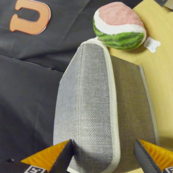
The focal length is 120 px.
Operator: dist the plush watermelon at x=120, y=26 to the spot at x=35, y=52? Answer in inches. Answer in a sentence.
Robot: Taking depth into account, the plush watermelon at x=120, y=26 and the spot at x=35, y=52 are 31.4 inches apart.
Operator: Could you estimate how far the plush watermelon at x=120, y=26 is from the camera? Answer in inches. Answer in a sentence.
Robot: From the lens, the plush watermelon at x=120, y=26 is about 11.0 inches away.
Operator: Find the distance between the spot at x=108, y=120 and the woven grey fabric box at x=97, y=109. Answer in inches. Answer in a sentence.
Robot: The vector from the spot at x=108, y=120 to the woven grey fabric box at x=97, y=109 has a length of 0.9 inches.
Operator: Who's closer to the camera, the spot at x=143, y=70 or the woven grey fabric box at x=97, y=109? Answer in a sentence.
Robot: The spot at x=143, y=70 and the woven grey fabric box at x=97, y=109 differ in depth, and the closer of them is the woven grey fabric box at x=97, y=109.
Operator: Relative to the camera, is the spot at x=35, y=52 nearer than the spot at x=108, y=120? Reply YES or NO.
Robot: NO
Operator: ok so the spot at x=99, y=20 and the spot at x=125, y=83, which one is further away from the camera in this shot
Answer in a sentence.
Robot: Between the spot at x=99, y=20 and the spot at x=125, y=83, the more distant from the lens is the spot at x=99, y=20.
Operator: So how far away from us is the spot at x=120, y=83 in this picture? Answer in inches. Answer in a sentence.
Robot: The estimated depth of the spot at x=120, y=83 from the camera is 8.7 inches.
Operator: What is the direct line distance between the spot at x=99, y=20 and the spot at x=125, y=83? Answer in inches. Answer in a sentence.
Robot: The spot at x=99, y=20 and the spot at x=125, y=83 sit about 10.6 inches from each other.
